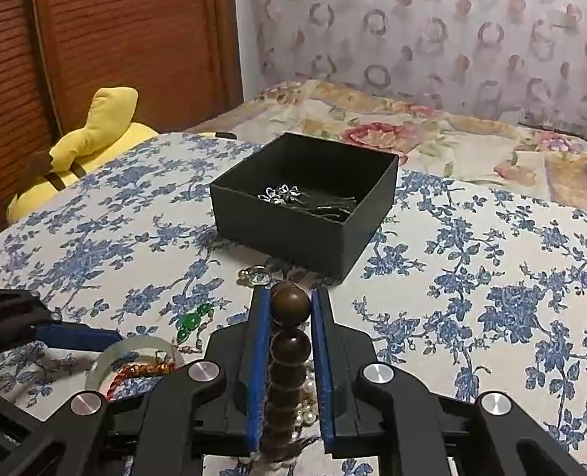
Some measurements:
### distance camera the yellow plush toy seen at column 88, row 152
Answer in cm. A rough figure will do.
Around 68 cm.

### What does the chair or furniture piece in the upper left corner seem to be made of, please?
It seems to be wood.

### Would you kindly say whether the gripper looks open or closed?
It looks closed, or nearly so.

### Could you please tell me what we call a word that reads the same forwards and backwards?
A word that reads the same forwards and backwards is called a palindrome.

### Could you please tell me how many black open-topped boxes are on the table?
There is one black open-topped box on the table.

